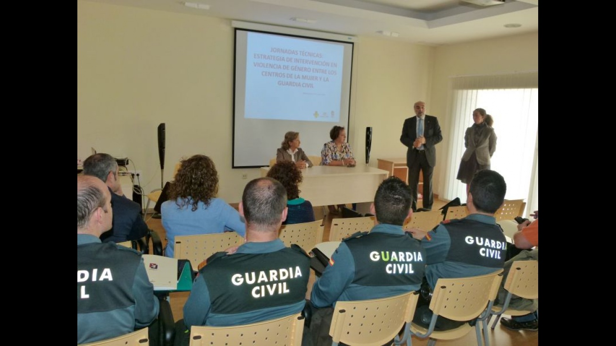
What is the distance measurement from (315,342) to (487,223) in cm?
112

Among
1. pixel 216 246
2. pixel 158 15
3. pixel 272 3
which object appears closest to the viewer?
pixel 216 246

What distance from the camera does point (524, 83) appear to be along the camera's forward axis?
21.0 ft

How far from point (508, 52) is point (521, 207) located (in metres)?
3.65

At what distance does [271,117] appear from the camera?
22.3 ft

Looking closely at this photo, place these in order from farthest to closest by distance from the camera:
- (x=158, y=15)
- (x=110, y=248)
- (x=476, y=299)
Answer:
1. (x=158, y=15)
2. (x=476, y=299)
3. (x=110, y=248)

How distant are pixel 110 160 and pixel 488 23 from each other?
531 centimetres

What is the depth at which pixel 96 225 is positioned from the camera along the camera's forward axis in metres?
1.52

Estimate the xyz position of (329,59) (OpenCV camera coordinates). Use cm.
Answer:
(38, -195, 707)

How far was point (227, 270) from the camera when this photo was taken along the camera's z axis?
1545 millimetres

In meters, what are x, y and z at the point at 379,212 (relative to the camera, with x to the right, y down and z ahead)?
(0.35, 0.19, 2.02)

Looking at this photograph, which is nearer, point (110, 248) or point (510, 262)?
point (110, 248)

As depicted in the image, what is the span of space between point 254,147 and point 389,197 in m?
4.96

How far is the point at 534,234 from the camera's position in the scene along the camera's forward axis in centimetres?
259

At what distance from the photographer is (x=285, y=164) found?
3158 mm

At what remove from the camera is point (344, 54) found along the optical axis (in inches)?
283

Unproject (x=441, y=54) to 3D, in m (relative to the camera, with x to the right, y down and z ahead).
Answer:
(2.60, -2.30, 8.02)

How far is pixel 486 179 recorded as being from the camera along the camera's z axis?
2.33 metres

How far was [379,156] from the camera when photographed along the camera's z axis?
315 inches

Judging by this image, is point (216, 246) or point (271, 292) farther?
point (216, 246)

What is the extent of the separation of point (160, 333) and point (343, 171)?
3.82m

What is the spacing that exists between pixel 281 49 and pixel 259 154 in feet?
5.70

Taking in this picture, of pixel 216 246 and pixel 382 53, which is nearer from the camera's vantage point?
pixel 216 246
